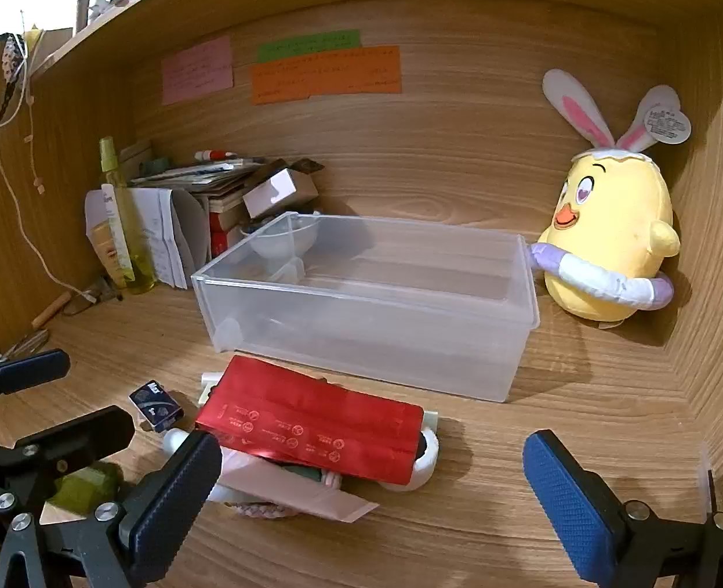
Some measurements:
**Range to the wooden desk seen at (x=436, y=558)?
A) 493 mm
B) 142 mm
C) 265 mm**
B)

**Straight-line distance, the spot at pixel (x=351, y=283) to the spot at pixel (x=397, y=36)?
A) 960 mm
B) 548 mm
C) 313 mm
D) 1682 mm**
C)

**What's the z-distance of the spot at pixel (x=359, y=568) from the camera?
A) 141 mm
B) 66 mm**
A)

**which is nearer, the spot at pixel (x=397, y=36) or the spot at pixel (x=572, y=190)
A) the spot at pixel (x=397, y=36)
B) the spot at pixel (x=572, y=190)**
B)

